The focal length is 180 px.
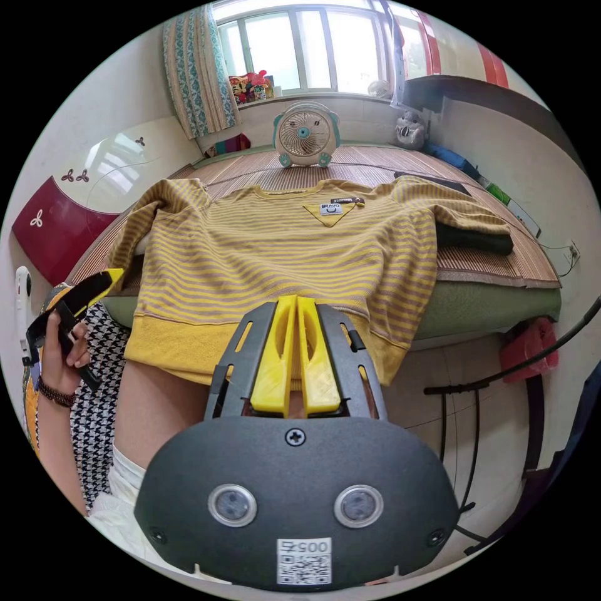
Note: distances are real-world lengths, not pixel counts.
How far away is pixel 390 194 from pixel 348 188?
15.7 centimetres

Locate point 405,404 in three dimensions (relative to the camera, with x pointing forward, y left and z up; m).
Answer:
(0.644, -0.468, -0.468)

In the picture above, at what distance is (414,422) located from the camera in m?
0.589

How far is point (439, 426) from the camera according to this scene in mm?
548

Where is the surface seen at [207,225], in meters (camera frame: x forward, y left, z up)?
(0.459, 0.292, 0.233)

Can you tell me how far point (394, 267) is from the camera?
31.3 cm

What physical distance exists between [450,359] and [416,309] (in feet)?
2.467

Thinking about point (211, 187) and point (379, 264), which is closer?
point (379, 264)

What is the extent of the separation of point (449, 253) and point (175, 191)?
0.794 meters

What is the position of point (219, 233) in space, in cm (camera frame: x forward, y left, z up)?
(42.3, 22.8, 18.6)

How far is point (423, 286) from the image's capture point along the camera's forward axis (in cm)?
30.4

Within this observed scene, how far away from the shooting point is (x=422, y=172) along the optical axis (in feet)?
2.279

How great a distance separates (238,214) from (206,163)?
5.330 feet

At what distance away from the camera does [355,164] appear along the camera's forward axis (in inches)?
29.11

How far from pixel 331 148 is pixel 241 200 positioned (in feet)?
1.745

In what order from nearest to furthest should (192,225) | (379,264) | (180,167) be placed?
(379,264), (192,225), (180,167)

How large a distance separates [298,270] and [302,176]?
0.590 m

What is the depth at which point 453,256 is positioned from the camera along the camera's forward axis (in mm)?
334

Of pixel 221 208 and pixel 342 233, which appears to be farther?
pixel 221 208

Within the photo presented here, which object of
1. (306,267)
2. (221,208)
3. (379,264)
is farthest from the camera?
(221,208)

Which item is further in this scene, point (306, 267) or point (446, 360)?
point (446, 360)

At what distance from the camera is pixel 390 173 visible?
2.089ft

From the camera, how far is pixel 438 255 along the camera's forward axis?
13.43 inches
